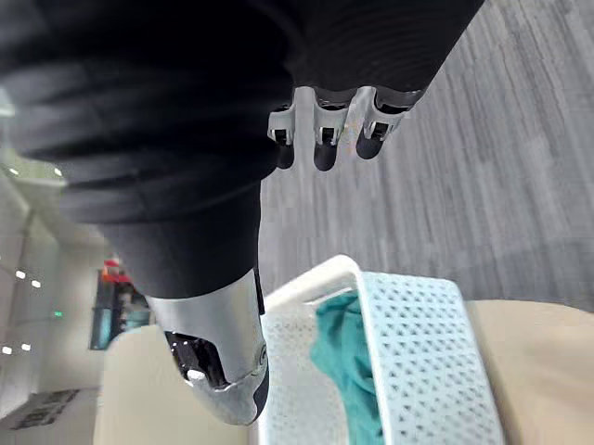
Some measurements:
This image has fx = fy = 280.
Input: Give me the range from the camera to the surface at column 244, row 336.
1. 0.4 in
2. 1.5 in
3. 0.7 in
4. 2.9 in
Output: 4. 2.9 in
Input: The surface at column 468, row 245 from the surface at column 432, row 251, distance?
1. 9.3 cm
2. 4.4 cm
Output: 1. 9.3 cm
